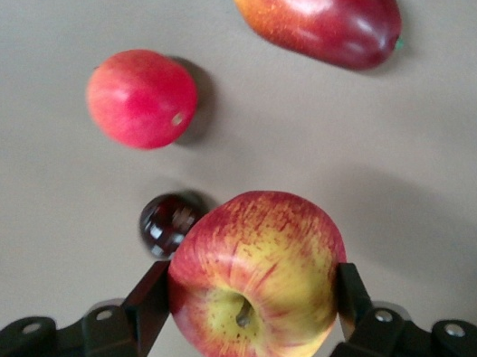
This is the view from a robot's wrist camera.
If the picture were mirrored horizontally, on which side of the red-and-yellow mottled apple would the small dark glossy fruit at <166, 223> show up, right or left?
right
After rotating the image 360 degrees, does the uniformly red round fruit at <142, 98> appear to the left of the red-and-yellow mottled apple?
yes
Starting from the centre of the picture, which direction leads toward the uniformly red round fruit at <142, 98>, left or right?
left
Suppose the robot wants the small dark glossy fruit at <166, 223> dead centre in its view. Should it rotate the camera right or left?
left
